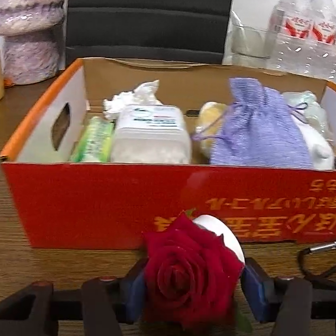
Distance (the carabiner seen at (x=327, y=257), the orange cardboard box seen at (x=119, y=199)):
15.5 cm
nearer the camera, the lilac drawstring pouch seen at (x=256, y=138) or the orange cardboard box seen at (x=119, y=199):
The orange cardboard box
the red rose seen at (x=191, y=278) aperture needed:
4.3 cm
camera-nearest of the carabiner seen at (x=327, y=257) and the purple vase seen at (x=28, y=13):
The carabiner
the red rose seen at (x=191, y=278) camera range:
12.4 cm
